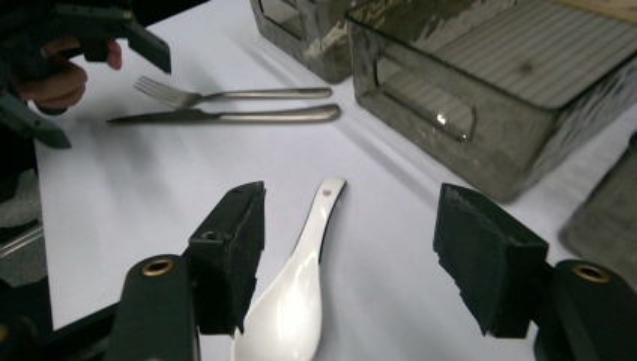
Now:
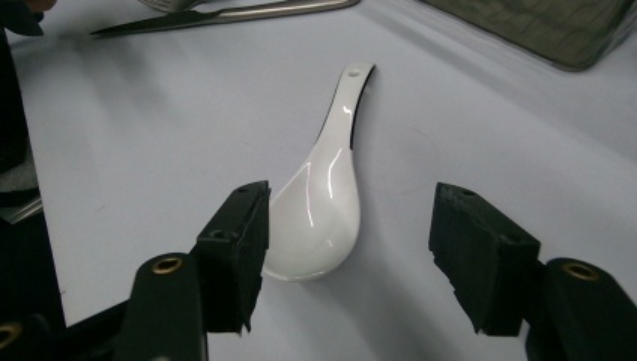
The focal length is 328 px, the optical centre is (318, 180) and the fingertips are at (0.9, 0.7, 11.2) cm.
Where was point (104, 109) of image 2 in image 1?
[111, 194]
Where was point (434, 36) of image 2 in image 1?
[397, 159]
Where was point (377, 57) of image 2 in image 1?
[349, 174]
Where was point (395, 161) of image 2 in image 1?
[356, 274]
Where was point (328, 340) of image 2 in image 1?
out of view
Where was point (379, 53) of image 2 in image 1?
[351, 169]
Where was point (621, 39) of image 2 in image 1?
[536, 179]
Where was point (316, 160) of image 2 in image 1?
[291, 269]
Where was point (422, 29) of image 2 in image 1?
[388, 151]
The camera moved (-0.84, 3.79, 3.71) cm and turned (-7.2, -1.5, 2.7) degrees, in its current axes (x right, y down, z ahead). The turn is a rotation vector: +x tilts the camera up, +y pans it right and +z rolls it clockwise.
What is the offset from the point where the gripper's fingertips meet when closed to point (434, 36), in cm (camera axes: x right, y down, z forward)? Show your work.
Match in image 1: (397, 159)
Lens distortion: small
With the camera's turn undone = (397, 159) rotated by (7.2, 1.5, -2.7) degrees = (405, 113)
Shift in y = 113 − 36 = 77 px
Pixels from centre = 113 − 180 = -67 px
Depth = (focal length × move down − pixels from centre × move ahead) ÷ shift = (328 × 3.79 − (-67) × 3.71) ÷ 77 = (1243.12 − (-248.57)) ÷ 77 = 1491.69 ÷ 77 = 19.4 cm
Right of the camera ≈ 7.0 cm
Down from the camera ≈ -8.6 cm
From the fingertips = (right, down, depth) − fingertips = (7.0, -8.6, 19.4) − (0.9, 0.7, 11.2) = (6.1, -9.3, 8.2) cm
Would closing now pinch that exact spot? no
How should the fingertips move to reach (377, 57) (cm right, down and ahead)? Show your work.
Match in image 1: (349, 174)
Lens distortion: small
With the camera's turn undone = (349, 174) rotated by (7.2, 1.5, -2.7) degrees = (357, 131)
Shift in y = 131 − 57 = 74 px
Pixels from centre = 131 − 180 = -49 px
Depth = (focal length × move down − pixels from centre × move ahead) ÷ shift = (328 × 3.79 − (-49) × 3.71) ÷ 74 = (1243.12 − (-181.79)) ÷ 74 = 1424.91 ÷ 74 = 19.3 cm
Right of the camera = (x − centre x) × depth ÷ focal length = (377 − 318) × 19.3 ÷ 328 = 3.5 cm
Down from the camera = (y − centre y) × depth ÷ focal length = (57 − 180) × 19.3 ÷ 328 = -7.2 cm
From the fingertips = (right, down, depth) − fingertips = (3.5, -7.2, 19.3) − (0.9, 0.7, 11.2) = (2.6, -7.9, 8.1) cm
Would closing now pinch that exact spot? no
